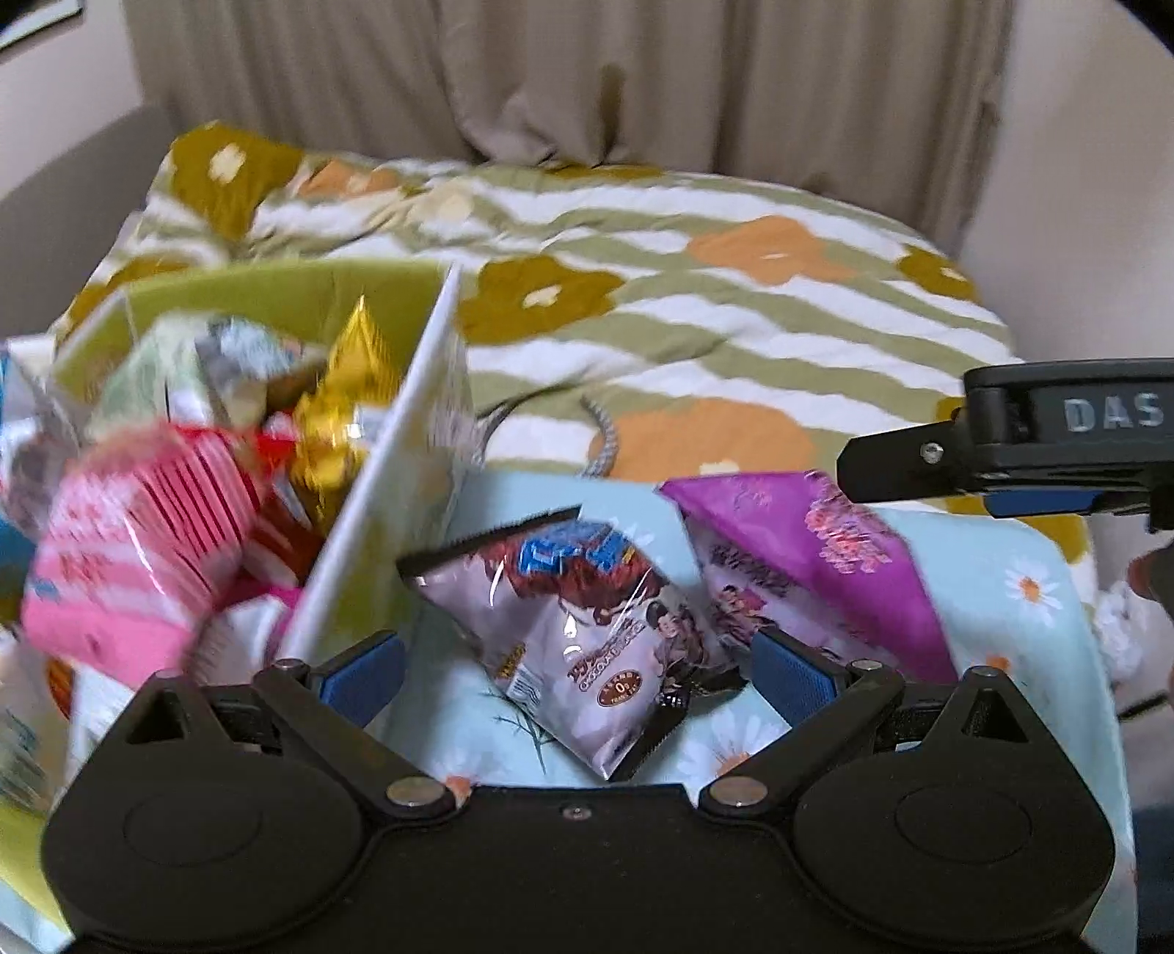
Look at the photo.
If the camera pans steadily, which direction, right or left, keeps the light blue cloth near (996, 581) in view the longest?
1. left
2. right
2
Suppose a robot drags the light blue cloth near (996, 581) a little to the left. Relative to the image, is that toward the centre or away from the centre?
1. away from the centre
2. toward the centre
2
